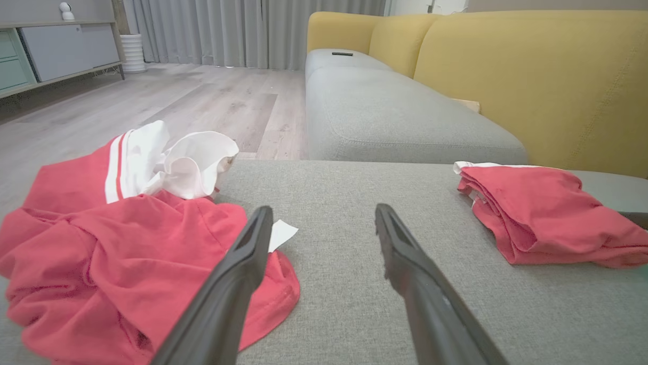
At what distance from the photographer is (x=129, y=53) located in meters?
2.609

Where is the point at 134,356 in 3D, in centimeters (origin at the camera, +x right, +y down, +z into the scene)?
(-11.2, 10.3, 14.4)

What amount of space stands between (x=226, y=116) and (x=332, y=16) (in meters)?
1.613

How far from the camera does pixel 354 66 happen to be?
1.477 metres

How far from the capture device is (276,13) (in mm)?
3217

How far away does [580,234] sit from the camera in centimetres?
23.5

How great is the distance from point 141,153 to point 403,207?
29.4cm

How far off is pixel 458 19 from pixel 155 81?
257.7 centimetres

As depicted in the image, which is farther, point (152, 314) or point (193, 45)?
point (193, 45)

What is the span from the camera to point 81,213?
0.180 m

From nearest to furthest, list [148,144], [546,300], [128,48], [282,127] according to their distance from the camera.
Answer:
[546,300]
[148,144]
[282,127]
[128,48]

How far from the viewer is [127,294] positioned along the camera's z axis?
151 mm

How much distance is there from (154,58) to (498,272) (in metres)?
4.271

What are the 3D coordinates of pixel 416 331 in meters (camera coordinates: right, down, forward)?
(0.025, 0.040, 0.068)

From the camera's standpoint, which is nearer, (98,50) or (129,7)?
(98,50)

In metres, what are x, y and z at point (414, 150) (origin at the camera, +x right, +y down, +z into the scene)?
(0.222, -0.077, 0.640)

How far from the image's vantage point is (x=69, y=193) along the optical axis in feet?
0.692

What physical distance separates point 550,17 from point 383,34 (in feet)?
5.395

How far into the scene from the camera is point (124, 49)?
100.66 inches

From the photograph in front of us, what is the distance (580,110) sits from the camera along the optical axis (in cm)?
61.1

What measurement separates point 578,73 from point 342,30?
2.361 meters

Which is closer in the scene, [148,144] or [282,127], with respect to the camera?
[148,144]

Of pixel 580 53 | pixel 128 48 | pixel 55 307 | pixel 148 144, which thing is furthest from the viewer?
pixel 128 48
